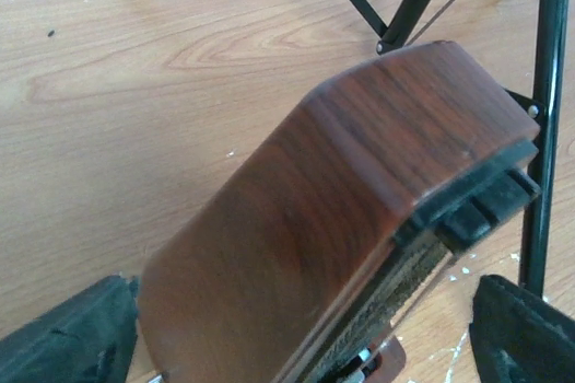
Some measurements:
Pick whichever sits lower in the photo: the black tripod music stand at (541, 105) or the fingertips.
the fingertips
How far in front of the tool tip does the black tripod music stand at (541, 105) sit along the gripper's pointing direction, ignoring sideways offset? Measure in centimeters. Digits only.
13.6
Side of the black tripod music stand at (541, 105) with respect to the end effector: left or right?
right
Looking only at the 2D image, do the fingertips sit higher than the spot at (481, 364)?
yes
